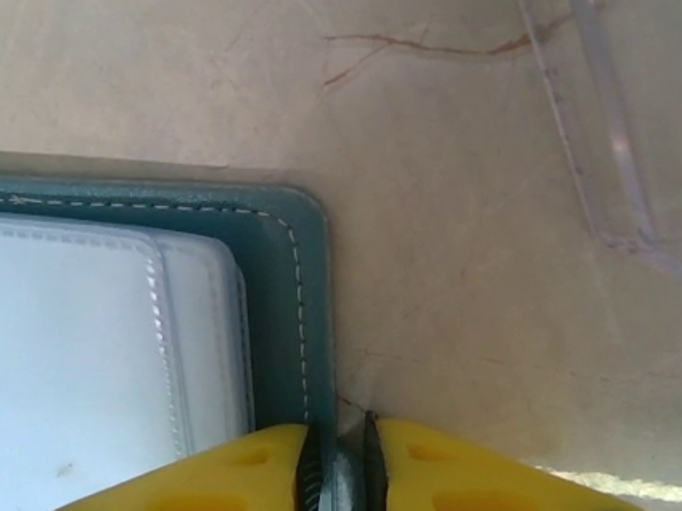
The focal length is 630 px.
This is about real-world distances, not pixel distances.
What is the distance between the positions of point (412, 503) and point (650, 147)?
45 millimetres

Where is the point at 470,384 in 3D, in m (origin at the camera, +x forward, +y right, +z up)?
(0.087, 0.018, -0.017)

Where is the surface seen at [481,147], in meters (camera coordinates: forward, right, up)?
(0.071, 0.016, 0.012)

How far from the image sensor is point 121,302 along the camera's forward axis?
0.083 meters

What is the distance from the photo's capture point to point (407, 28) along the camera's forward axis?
67 mm

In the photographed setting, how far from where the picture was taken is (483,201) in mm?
74

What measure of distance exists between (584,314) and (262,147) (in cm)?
4.5

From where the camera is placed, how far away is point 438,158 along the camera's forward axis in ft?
0.239

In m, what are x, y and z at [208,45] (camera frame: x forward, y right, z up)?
(0.072, -0.016, 0.025)

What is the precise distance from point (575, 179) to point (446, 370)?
0.103ft

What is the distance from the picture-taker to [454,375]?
0.087 meters

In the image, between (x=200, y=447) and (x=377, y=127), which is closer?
(x=377, y=127)

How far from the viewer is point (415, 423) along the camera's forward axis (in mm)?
89

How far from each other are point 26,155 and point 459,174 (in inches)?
2.29

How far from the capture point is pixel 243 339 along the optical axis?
0.085 metres

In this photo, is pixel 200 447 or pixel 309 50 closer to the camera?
pixel 309 50

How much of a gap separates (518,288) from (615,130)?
0.073 ft

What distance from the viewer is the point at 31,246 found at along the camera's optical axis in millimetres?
83

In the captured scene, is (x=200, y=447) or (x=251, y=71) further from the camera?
(x=200, y=447)

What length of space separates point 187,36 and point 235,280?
3.0 cm

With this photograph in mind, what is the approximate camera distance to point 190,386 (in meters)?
0.087
